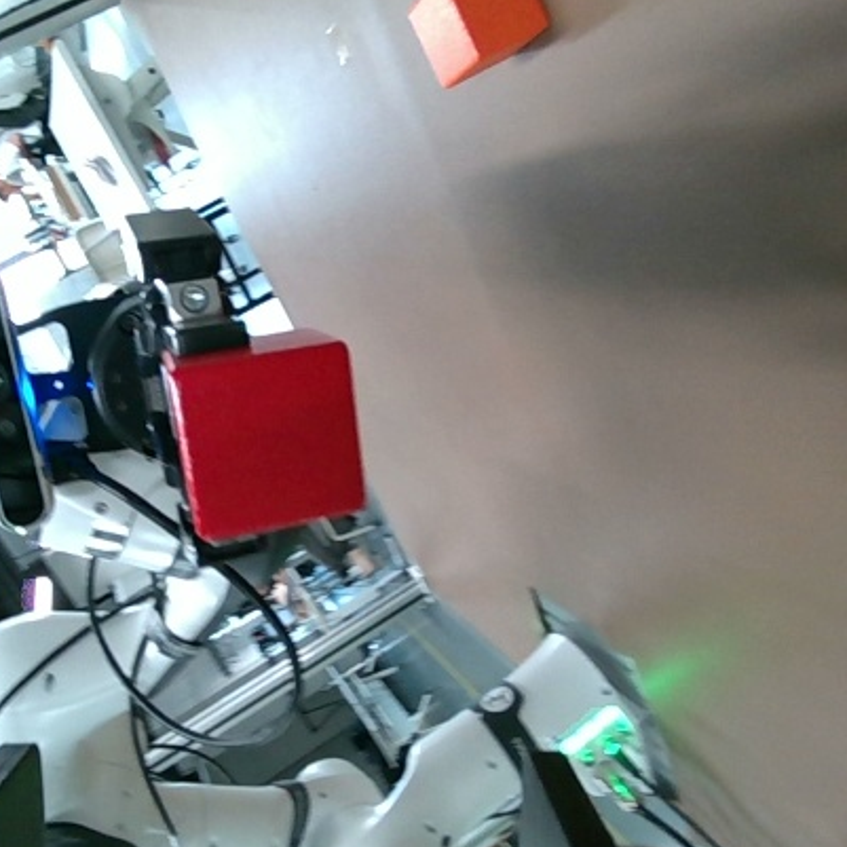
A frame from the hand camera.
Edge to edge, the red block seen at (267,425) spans five centimetres.
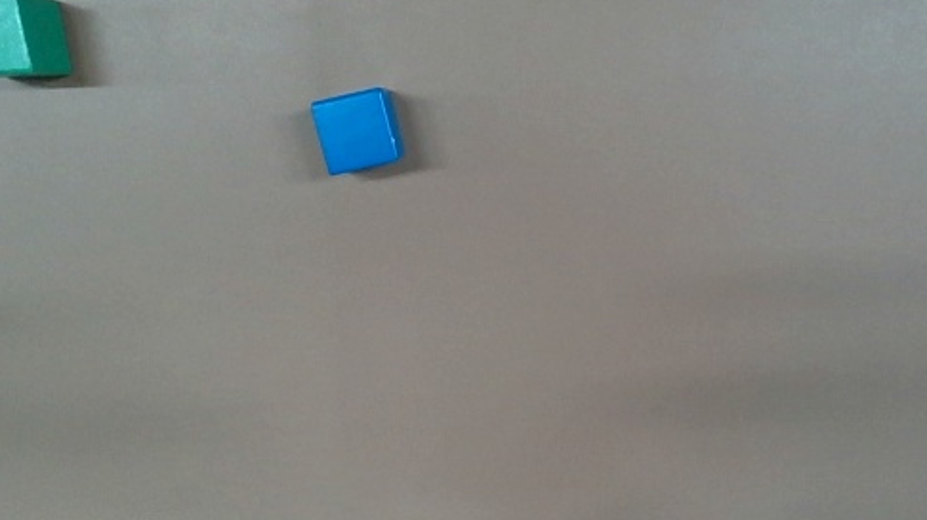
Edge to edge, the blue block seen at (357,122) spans five centimetres.
